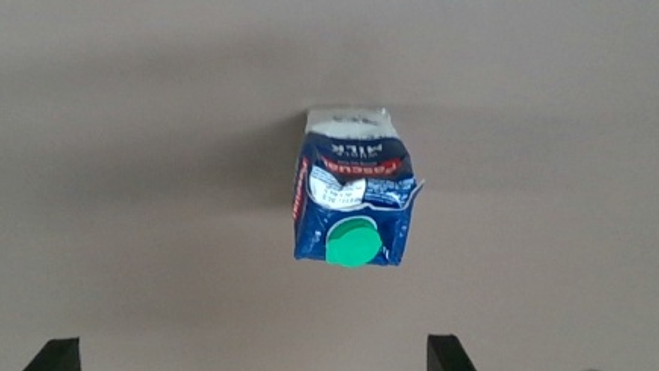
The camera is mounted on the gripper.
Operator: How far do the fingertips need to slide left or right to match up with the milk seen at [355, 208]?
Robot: Roughly 49 mm to the right for the milk seen at [355, 208].
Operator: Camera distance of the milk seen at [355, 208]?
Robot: Estimated at 345 mm.
